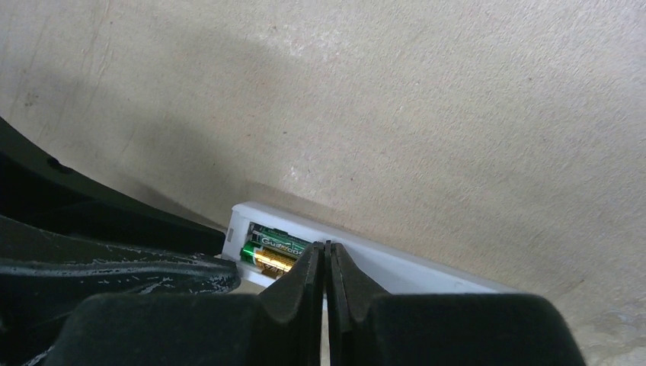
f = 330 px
<question>How far away does the surface at (263, 17) sit from the point where this was shot?</question>
<answer>Around 152 millimeters.</answer>
<question>Based on this photo, what's the distance between the surface at (161, 198) and the surface at (263, 17)?</question>
<answer>Around 118 millimeters.</answer>
<question>Tell me which of the surface at (583, 79) and the surface at (161, 198) is more distant from the lens.</question>
<answer>The surface at (161, 198).</answer>
<question>Camera distance of the surface at (424, 102)?</question>
<answer>Around 144 millimeters.</answer>
<question>Find the distance between the surface at (583, 79) and the surface at (92, 158).</question>
<answer>Around 256 millimeters.</answer>
<question>In the actual world, the surface at (424, 102) is how far from the surface at (60, 126)?</question>
<answer>Around 215 millimeters.</answer>
